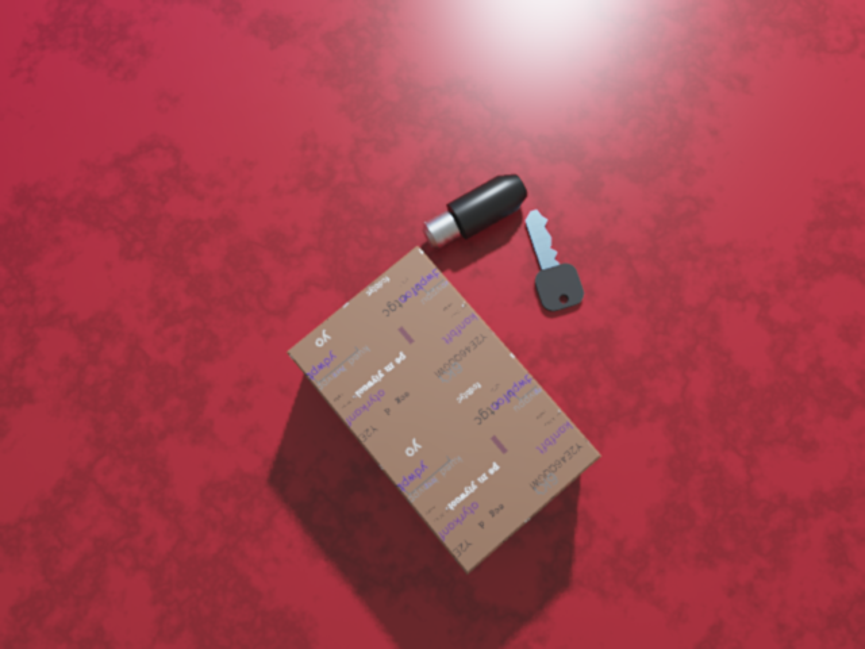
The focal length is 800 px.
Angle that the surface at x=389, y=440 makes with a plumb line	90 deg
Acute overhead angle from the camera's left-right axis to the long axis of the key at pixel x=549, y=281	73 deg
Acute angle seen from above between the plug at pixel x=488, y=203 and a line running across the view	30 deg
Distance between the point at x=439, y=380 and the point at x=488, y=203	81 millimetres
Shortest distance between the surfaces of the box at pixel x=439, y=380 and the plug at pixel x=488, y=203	10 millimetres
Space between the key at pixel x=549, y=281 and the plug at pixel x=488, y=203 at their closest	6 millimetres
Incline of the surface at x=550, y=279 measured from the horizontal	0 deg
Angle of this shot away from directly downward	11 deg
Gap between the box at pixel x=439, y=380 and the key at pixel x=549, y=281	29 millimetres
